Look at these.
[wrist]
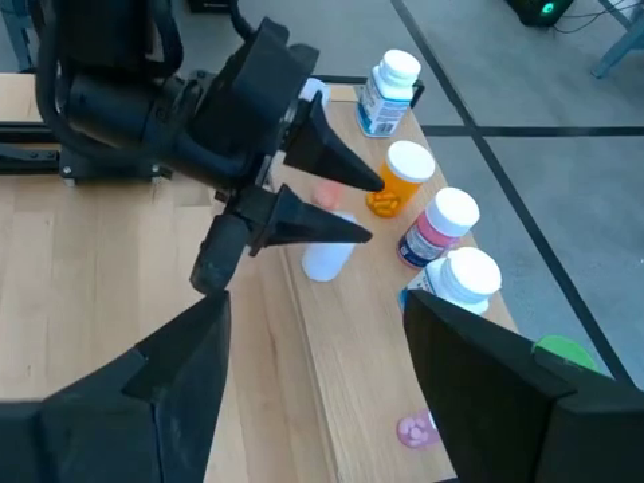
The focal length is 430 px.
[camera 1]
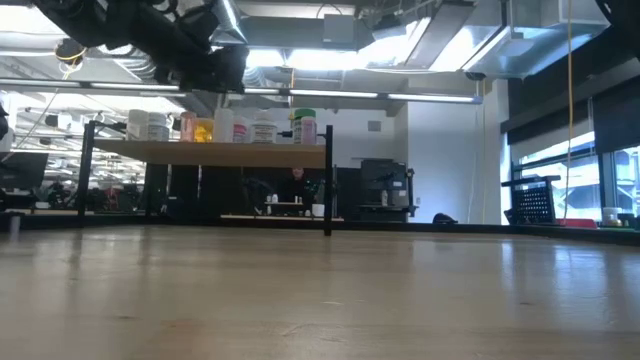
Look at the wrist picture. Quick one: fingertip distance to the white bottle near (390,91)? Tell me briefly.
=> Around 38.1 cm, I'd say.
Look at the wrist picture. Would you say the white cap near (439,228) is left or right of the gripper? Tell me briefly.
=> right
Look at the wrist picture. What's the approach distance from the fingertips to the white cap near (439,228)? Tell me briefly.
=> 23.5 cm from the fingertips.
